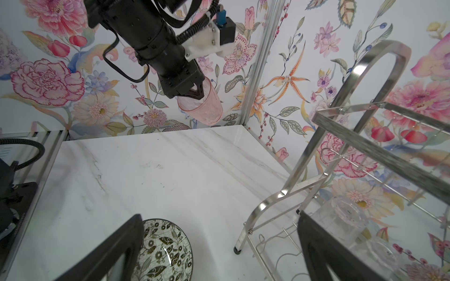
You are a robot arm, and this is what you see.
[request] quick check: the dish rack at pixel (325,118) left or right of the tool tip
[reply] right
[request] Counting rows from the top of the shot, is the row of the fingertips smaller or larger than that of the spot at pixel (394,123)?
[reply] larger
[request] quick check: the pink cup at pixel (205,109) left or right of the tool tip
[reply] left
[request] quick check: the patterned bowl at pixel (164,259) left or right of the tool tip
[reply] left
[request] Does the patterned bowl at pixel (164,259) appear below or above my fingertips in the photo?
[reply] below
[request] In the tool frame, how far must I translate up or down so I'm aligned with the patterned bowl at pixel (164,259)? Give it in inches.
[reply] 8.6 inches down
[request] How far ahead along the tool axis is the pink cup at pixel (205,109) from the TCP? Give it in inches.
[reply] 8.8 inches
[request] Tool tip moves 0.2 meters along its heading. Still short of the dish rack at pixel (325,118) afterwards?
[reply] nope
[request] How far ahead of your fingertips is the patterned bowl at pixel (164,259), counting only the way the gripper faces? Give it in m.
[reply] 0.090 meters
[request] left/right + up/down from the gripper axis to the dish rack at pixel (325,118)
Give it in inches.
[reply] 4.6 inches right, 1.0 inches up
